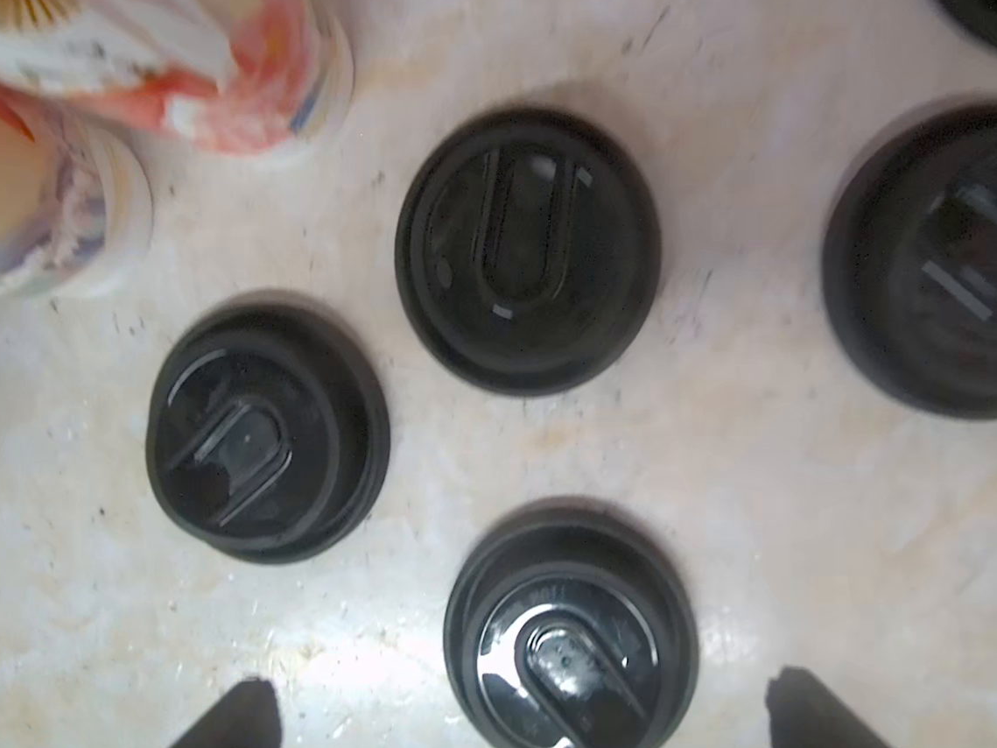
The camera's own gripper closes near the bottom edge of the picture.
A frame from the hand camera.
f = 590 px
(1) How far forward until the jaws are level with the black lid at pixel (530, 238)?
[a] 1.9 cm
[b] 6.8 cm
[c] 3.6 cm
[d] 12.8 cm
Solution: [d]
(2) Compute the up-down displacement of the black lid at pixel (530, 238) from the gripper's pointing axis in the gripper frame.
[a] 4.4 cm down
[b] 4.4 cm up
Solution: [b]
(3) Compute the lateral displacement of the black lid at pixel (530, 238) from the center of the fingertips.
Solution: 0.3 cm right.
